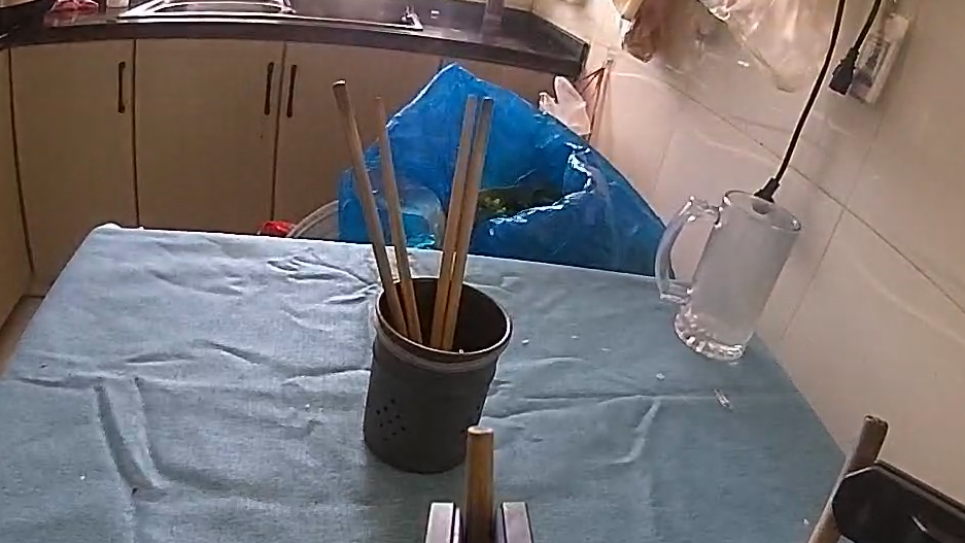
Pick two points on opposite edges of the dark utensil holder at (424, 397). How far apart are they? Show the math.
True span ≈ 7.1 cm
Opposite edges: (370, 371), (490, 383)
Span in pixels = √((490 - 370)² + (383 - 371)²) = 121 px
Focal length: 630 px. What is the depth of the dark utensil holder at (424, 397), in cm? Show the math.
Depth = focal length × true span / span in pixels = 630 × 7.1 / 121 = 37.0 cm
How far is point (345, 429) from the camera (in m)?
0.418
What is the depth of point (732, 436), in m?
0.501
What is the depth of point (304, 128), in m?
1.401
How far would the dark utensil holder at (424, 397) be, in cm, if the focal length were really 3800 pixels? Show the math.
Depth = focal length × true span / span in pixels = 3800 × 7.1 / 121 = 223.0 cm
